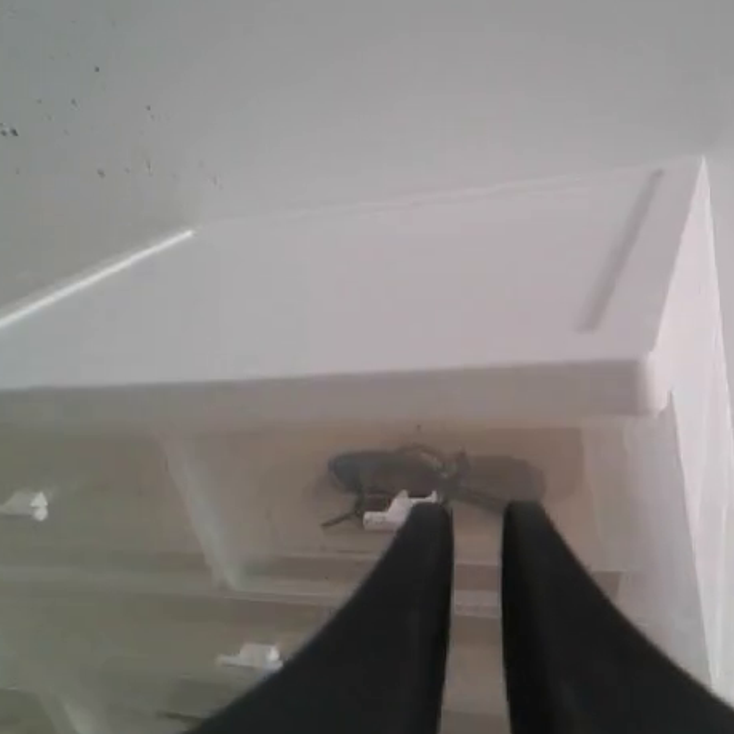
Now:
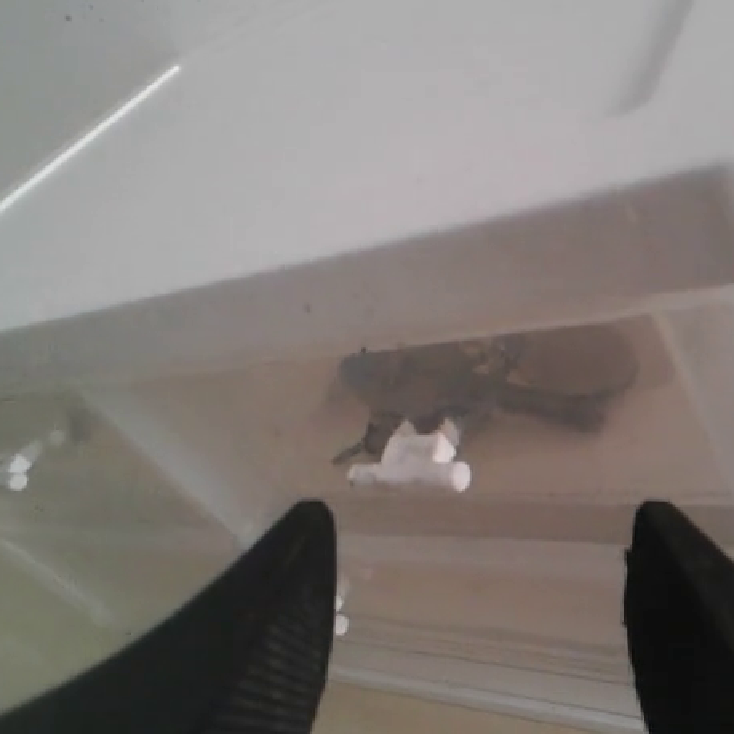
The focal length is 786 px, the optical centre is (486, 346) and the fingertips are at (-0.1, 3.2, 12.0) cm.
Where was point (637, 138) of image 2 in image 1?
[591, 344]
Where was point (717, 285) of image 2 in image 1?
[619, 415]
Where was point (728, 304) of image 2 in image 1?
[620, 427]
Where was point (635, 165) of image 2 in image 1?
[592, 354]
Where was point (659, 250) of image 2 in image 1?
[598, 391]
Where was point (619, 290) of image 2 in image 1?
[574, 407]
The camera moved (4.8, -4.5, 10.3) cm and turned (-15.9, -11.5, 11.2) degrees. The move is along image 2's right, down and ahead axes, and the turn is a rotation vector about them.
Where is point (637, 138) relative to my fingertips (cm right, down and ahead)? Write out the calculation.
Same point in image 1: (591, 344)
Lens distortion: small
Corrected for the turn = (591, 344) rotated by (15.9, 11.5, -11.2) degrees = (742, 75)
Parallax in x = 742 - 637 = 105 px
Pixels from centre = 742 - 486 = 256 px
Depth = (focal length · move right - pixels from centre · move ahead) / parallax = (786 · 4.8 - 256 · 10.3) / 105 = (3772.8 - 2636.8) / 105 = 1136 / 105 = 10.8 cm
Right of the camera = (x - centre x) · depth / focal length = (637 - 486) · 10.8 / 786 = 2.1 cm
Down from the camera = (y - centre y) · depth / focal length = (138 - 346) · 10.8 / 786 = -2.9 cm
From the fingertips = (right, down, depth) - fingertips = (2.1, -2.9, 10.8) - (-0.1, 3.2, 12.0) = (2.2, -6.1, -1.2) cm
Between the fingers? no
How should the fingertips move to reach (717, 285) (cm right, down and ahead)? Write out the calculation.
Same point in image 1: (619, 415)
Lens distortion: small
Corrected for the turn = (619, 415) rotated by (15.9, 11.5, -11.2) degrees = (783, 147)
Parallax in y = 147 - 285 = -138 px
Pixels from centre = 147 - 346 = -199 px
Depth = (focal length · move down - pixels from centre · move ahead) / parallax = (786 · (-4.5) - (-199) · 10.3) / (-138) = (-3537 - (-2049.7)) / (-138) = -1487.3 / (-138) = 10.8 cm
Right of the camera = (x - centre x) · depth / focal length = (717 - 486) · 10.8 / 786 = 3.2 cm
Down from the camera = (y - centre y) · depth / focal length = (285 - 346) · 10.8 / 786 = -0.8 cm
From the fingertips = (right, down, depth) - fingertips = (3.2, -0.8, 10.8) - (-0.1, 3.2, 12.0) = (3.3, -4.0, -1.2) cm
Between the fingers? no
